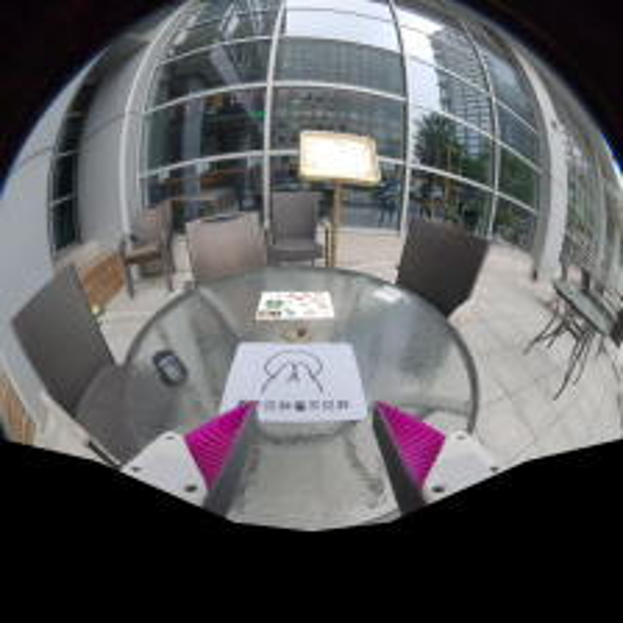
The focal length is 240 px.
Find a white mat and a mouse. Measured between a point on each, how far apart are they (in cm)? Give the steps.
White mat: pixel (298, 379), depth ≈ 47.2 cm
Mouse: pixel (171, 365), depth ≈ 44.0 cm
Difference in the image plane ≈ 27.1 cm
Depth difference = 47.2 − 44.0 = 3.2 cm
Straight-line distance = √(difference in the image plane² + depth difference²) = √(27.1² + 3.2²) = 27.3 cm
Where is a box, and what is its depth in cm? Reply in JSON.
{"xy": [293, 307], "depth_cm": 71.4}
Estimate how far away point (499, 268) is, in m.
3.463
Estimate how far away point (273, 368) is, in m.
0.496
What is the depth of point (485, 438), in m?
1.014
